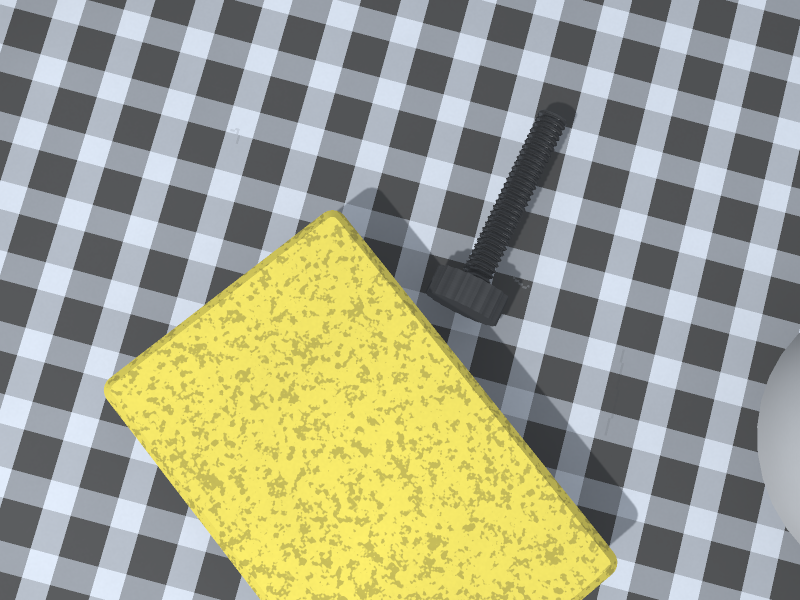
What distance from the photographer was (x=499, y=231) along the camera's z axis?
273 millimetres

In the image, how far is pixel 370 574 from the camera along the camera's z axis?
0.816ft

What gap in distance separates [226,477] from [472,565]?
0.06 meters

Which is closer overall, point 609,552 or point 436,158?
point 609,552

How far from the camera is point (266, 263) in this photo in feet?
0.84

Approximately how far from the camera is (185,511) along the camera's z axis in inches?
10.84

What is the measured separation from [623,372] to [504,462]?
0.05m

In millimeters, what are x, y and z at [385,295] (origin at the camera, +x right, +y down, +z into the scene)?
(-3, -1, 256)

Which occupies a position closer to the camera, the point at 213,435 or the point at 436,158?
the point at 213,435

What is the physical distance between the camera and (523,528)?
0.25 metres

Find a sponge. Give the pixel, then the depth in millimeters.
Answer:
(349, 442), 252 millimeters

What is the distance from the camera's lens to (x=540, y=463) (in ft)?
0.83

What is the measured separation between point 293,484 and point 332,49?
4.50 inches

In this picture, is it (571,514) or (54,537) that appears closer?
(571,514)

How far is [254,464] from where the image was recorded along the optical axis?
25.1 cm

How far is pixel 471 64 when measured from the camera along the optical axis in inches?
11.45

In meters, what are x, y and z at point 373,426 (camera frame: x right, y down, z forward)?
(-0.006, 0.029, 0.253)

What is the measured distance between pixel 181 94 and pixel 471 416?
11.3 centimetres
